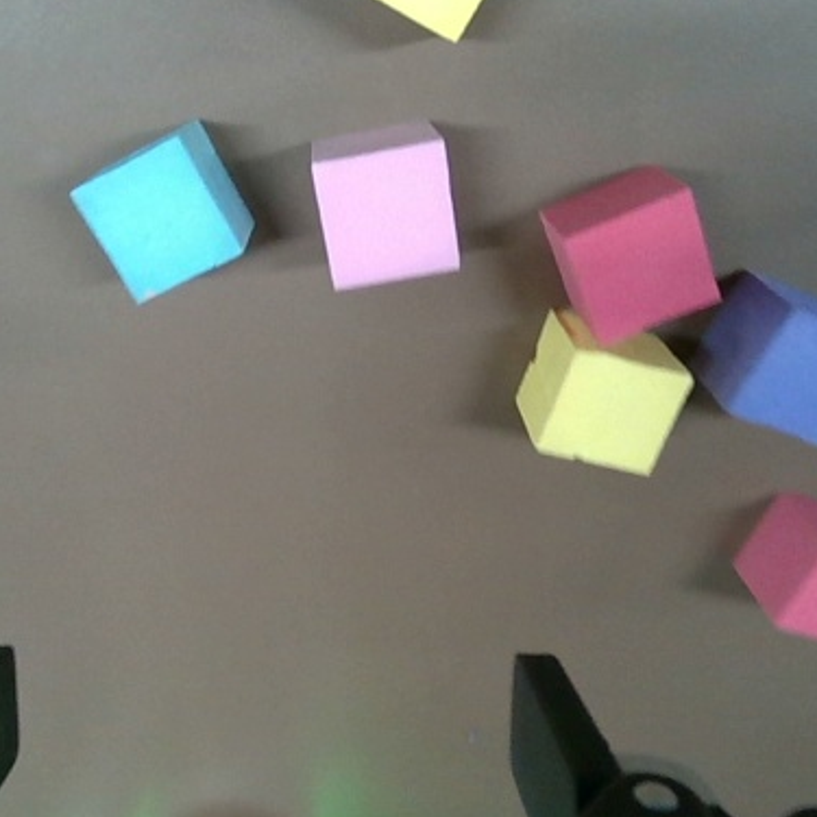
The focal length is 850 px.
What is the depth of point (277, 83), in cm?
42.2
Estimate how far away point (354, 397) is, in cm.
49.2
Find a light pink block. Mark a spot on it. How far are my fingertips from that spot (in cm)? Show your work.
Where the fingertips would meet: at (265, 696), depth ≈ 16.4 cm
Light pink block: at (382, 181), depth ≈ 37.6 cm
Forward = object depth - fingertip depth = 37.6 - 16.4 = 21.2 cm
Right of the fingertips ≈ 3.9 cm
Down from the fingertips ≈ -14.9 cm
Total distance = sqrt(forward^2 + right^2 + down^2) = sqrt(21.2^2 + 3.9^2 + (-14.9)^2) = 26.2 cm
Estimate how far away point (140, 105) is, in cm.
42.7
